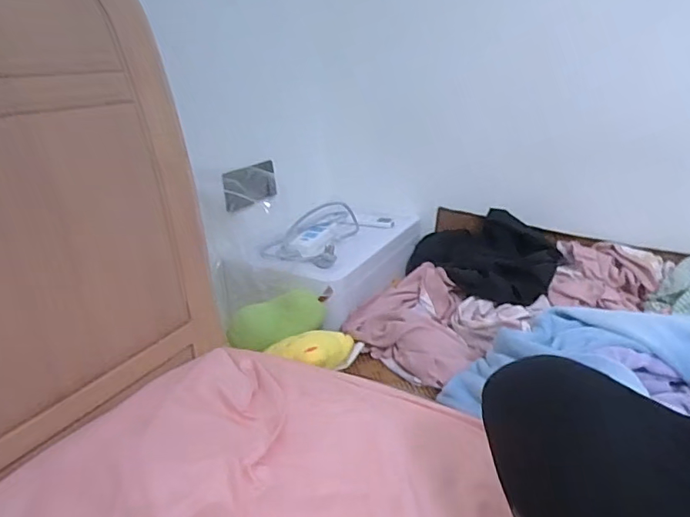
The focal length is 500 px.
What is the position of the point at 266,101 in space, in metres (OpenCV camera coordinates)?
(-0.167, -0.332, 1.064)

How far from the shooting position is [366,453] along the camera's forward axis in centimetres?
53.2

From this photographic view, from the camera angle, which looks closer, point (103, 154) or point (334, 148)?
point (103, 154)

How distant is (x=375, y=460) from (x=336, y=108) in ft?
2.76

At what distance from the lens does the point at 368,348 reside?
2.802 feet

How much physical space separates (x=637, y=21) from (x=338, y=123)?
27.93 inches

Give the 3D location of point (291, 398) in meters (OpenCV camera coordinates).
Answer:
(-0.065, 0.171, 0.613)

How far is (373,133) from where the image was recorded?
1.19 m

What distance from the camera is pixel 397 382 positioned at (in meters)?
0.81

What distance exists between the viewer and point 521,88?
1223 mm

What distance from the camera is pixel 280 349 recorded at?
0.76m

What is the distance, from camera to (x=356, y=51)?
1.18 metres

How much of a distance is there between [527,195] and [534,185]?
0.101ft

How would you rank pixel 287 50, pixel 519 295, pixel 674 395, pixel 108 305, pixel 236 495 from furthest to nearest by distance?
pixel 287 50, pixel 519 295, pixel 674 395, pixel 108 305, pixel 236 495

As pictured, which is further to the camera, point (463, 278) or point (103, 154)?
point (463, 278)

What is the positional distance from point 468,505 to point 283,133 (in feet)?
2.69

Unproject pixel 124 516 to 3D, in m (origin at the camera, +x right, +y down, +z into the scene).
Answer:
(-0.196, 0.230, 0.449)

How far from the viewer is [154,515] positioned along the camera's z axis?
1.505 feet

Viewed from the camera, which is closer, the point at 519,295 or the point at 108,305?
the point at 108,305

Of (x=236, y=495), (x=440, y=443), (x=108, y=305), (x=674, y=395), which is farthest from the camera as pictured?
(x=674, y=395)

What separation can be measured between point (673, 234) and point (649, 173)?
6.20 inches

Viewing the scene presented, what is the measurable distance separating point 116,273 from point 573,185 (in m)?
1.08

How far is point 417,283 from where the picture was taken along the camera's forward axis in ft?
3.20
